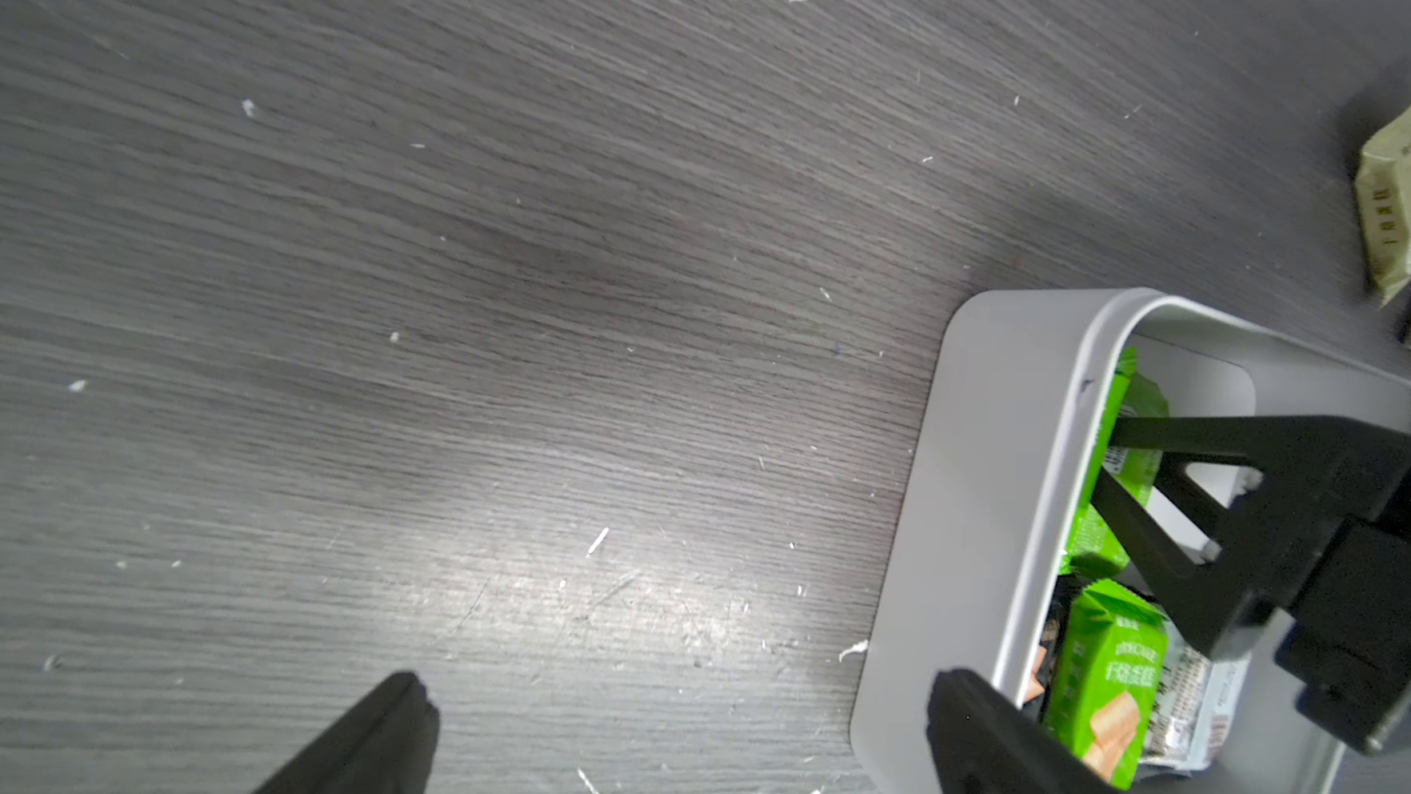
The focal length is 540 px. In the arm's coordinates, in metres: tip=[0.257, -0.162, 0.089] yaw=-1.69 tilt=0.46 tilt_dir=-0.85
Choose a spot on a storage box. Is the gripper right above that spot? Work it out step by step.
Storage box: at (1033, 346)
Where the gripper would land: (584, 546)
Offset right in the picture: about 0.129 m
Offset up in the picture: about 0.058 m
Picture right, in the arm's axes = (cos(yaw), sin(yaw)) = (cos(-1.69), sin(-1.69)) = (-0.119, -0.993)
Picture up, in the arm's axes = (-sin(yaw), cos(yaw)) = (0.993, -0.119)
Move = offset right * picture right + offset up * picture up = 0.129 * (-0.119, -0.993) + 0.058 * (0.993, -0.119) = (0.042, -0.135) m
Goal = tip + move = (0.257, -0.162) + (0.042, -0.135) = (0.299, -0.297) m
Length of the move = sqrt(0.042^2 + (-0.135)^2) = 0.141 m
Lined up (within 0.02 m)? 0.141 >= 0.02, so no
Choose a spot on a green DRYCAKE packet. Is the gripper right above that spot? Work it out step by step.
Green DRYCAKE packet: at (1097, 719)
Where the gripper would land: (584, 546)
Offset right in the picture: about 0.183 m
Offset up in the picture: about -0.073 m
Picture right, in the arm's axes = (cos(yaw), sin(yaw)) = (cos(-1.69), sin(-1.69)) = (-0.119, -0.993)
Picture up, in the arm's axes = (-sin(yaw), cos(yaw)) = (0.993, -0.119)
Move = offset right * picture right + offset up * picture up = 0.183 * (-0.119, -0.993) + (-0.073) * (0.993, -0.119) = (-0.094, -0.173) m
Goal = tip + move = (0.257, -0.162) + (-0.094, -0.173) = (0.163, -0.335) m
Length of the move = sqrt((-0.094)^2 + (-0.173)^2) = 0.197 m
Lined up (within 0.02 m)? 0.197 >= 0.02, so no
